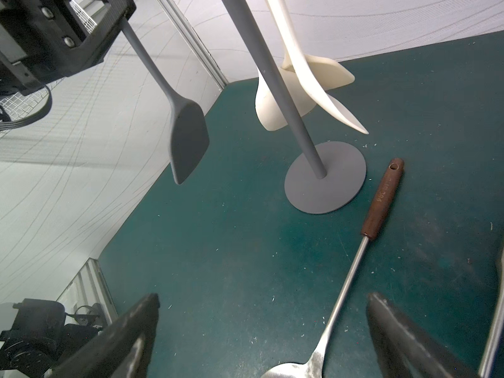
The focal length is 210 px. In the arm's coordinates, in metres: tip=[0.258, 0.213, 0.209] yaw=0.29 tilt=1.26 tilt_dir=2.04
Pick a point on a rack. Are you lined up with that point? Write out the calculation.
Rack: pixel (325, 186)
Spot straight below the gripper: (352, 358)
Gap right in the image ≈ 0.018 m, ignoring height (the point only appears left of the landing spot because of the viewpoint)
Gap up in the image ≈ 0.212 m
Image right, in the arm's axes = (cos(yaw), sin(yaw)) = (cos(0.29), sin(0.29)) = (0.958, 0.286)
Image up, in the arm's axes = (-sin(yaw), cos(yaw)) = (-0.286, 0.958)
Move = gap right × image right + gap up × image up = 0.018 × (0.958, 0.286) + 0.212 × (-0.286, 0.958) = (-0.043, 0.208) m
Target = tip + move = (0.258, 0.213) + (-0.043, 0.208) = (0.215, 0.421) m
Distance to move = √((-0.043)² + 0.208²) = 0.212 m
Lined up (within 0.02 m)? 0.212 ≥ 0.02, so no
